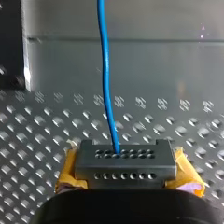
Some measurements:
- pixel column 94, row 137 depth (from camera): 277 mm
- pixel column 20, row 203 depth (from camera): 316 mm
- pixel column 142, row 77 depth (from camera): 253 mm
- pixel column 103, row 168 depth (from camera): 110 mm
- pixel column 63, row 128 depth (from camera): 281 mm
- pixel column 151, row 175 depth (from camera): 111 mm
